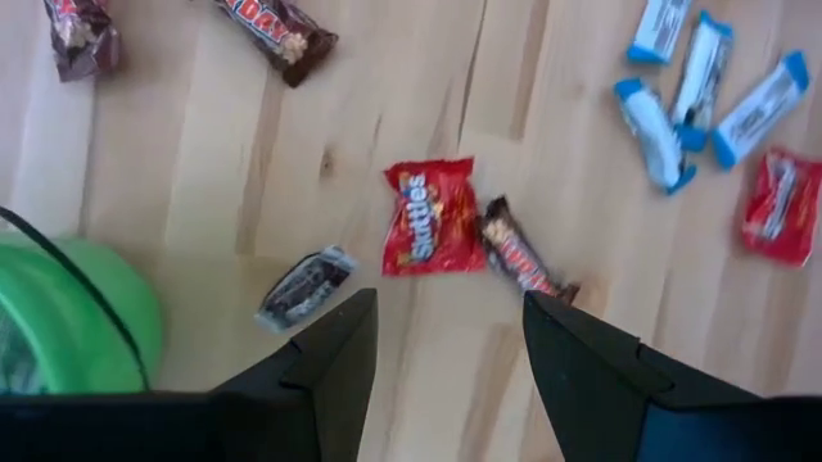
Input: If a scanner read this picture from top to bottom, which of the red packet seen at (428, 214) or the small dark wrapped bar seen at (306, 285) would get scanned last?
Output: The small dark wrapped bar.
Input: Working left-to-right across the frame, which of the small dark wrapped bar seen at (306, 285) and the brown bar seen at (522, 257) gets handled last, the brown bar seen at (522, 257) or the small dark wrapped bar seen at (306, 285)?
Output: The brown bar.
Input: Suppose the green bucket seen at (64, 320) gets bumped leftward in the photo. Does that move it toward the centre?
Output: No.
Input: Suppose the small dark wrapped bar seen at (306, 285) is rotated so it points at the brown bar seen at (522, 257). Does it then point left or right in the camera's view?
Output: Right.
